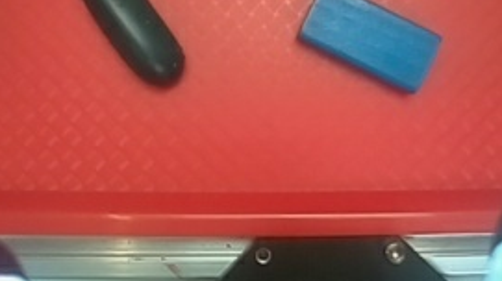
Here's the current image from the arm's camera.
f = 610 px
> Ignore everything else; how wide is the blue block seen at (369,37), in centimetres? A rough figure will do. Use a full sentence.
Measured across, the blue block seen at (369,37) comes to 3 cm.
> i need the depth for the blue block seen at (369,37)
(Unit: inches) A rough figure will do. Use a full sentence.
The camera is separated from the blue block seen at (369,37) by 11 in.
